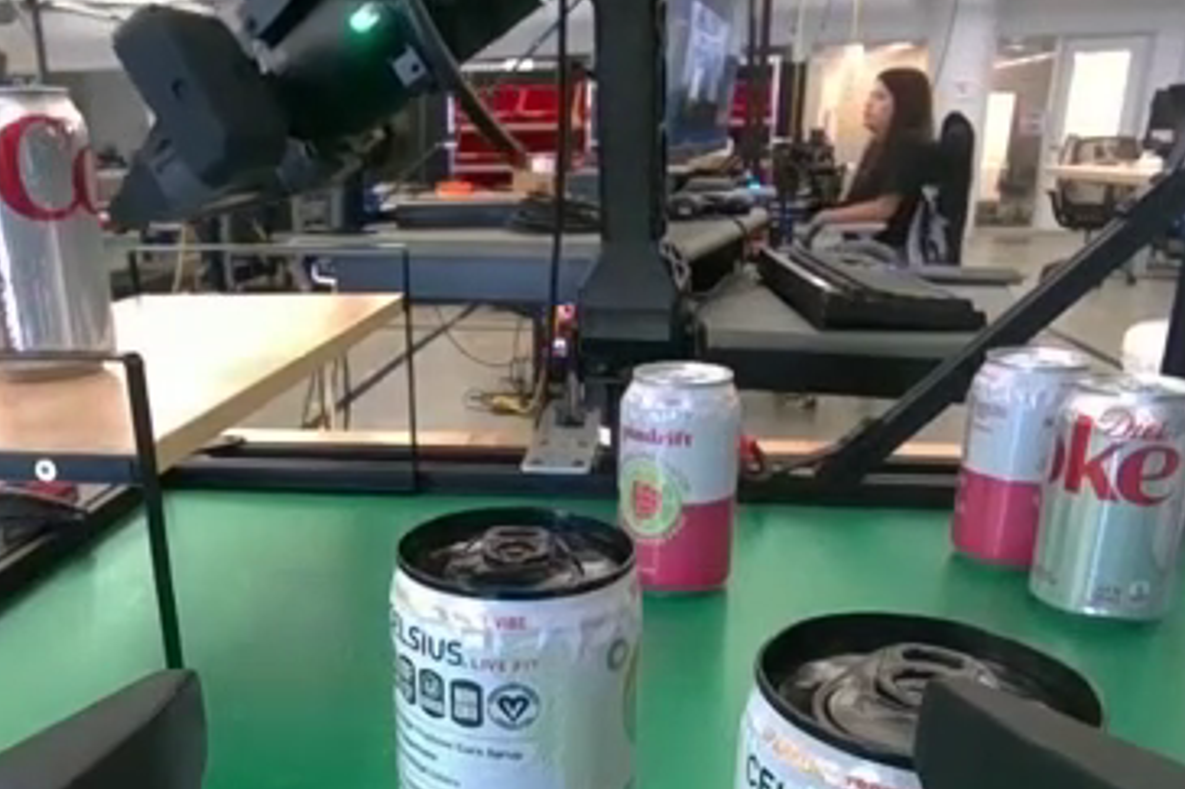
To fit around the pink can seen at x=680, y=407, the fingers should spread 6.0 centimeters.
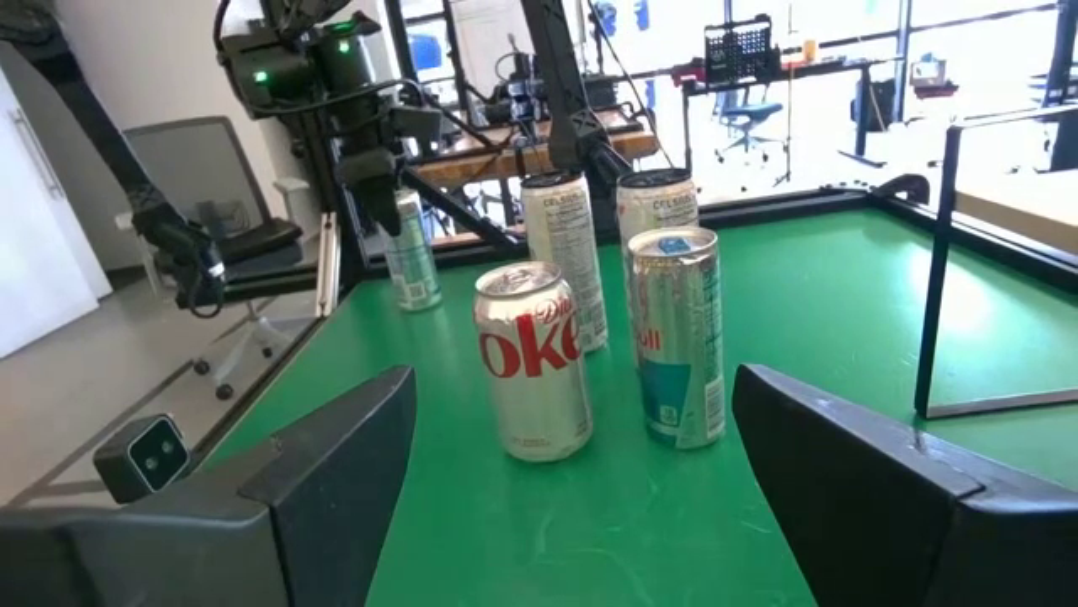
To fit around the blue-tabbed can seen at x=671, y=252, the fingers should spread 5.2 centimeters.
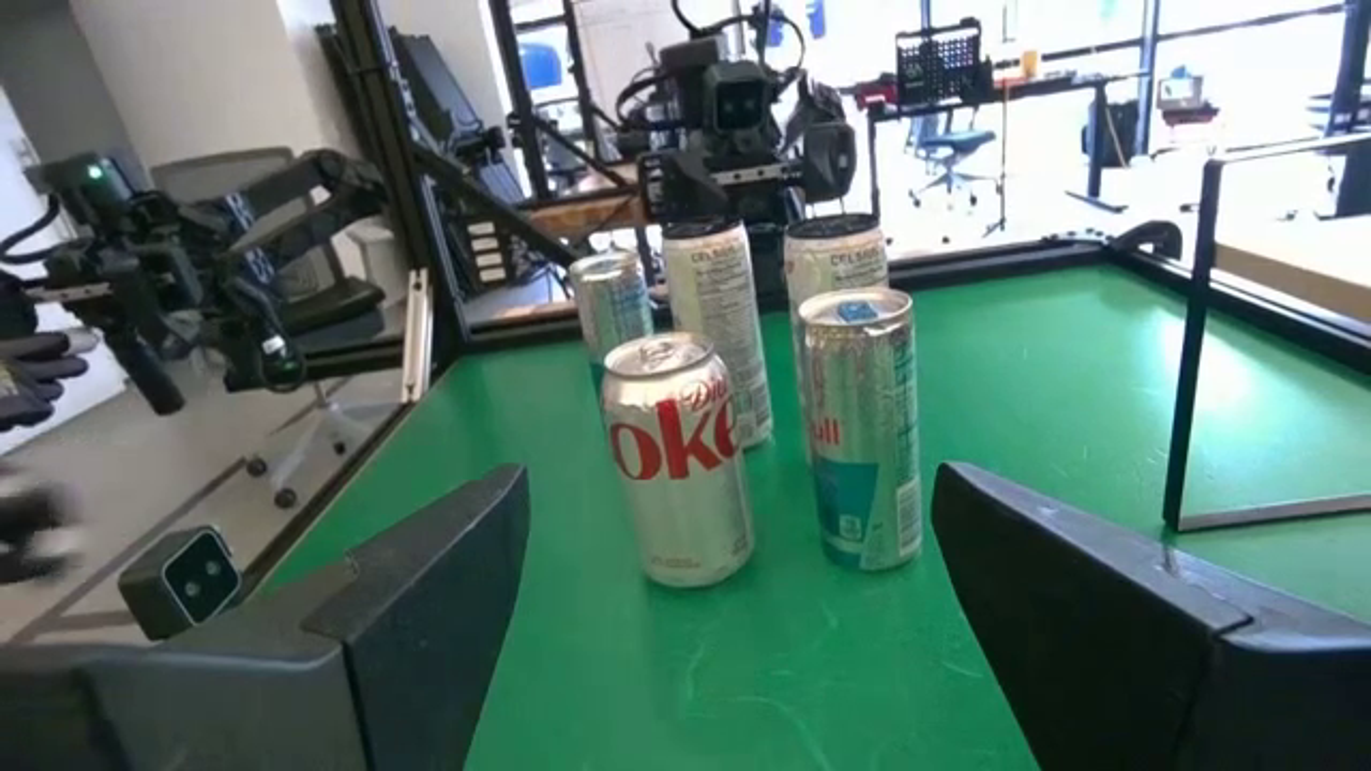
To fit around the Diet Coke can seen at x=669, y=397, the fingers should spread 5.9 centimeters.
